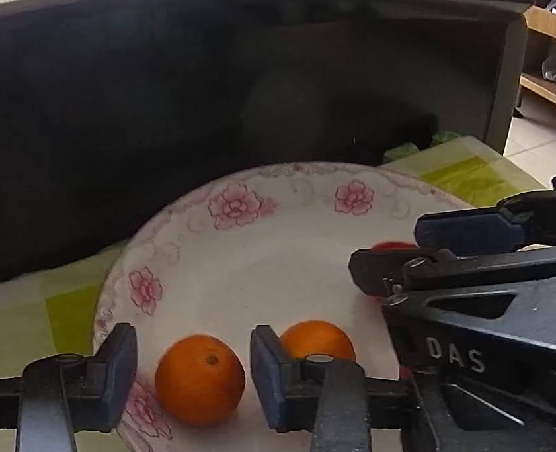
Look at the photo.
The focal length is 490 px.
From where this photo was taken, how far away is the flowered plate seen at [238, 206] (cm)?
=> about 23.9 cm
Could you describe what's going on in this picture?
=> Black gripper fingers reach over a pale round plate holding two orange fruits, with something red partly hidden behind a black mechanism on the right. The plate rests on a green and pale cloth. A large dark panel stands behind it.
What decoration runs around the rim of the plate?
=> The rim is decorated with pink flowers and faint swirls.
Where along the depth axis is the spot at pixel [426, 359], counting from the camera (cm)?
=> about 12.1 cm
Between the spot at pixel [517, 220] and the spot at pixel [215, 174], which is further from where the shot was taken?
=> the spot at pixel [215, 174]
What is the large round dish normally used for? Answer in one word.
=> Serving
